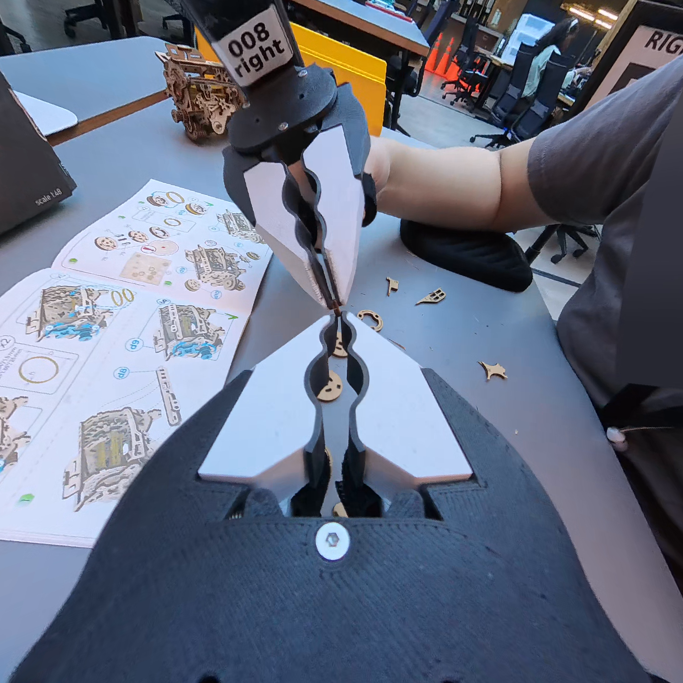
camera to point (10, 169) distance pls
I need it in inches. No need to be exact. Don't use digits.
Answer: eight inches
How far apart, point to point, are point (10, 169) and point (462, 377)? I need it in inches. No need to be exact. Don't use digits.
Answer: fifteen inches
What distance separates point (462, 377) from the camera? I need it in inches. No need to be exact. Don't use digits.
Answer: ten inches
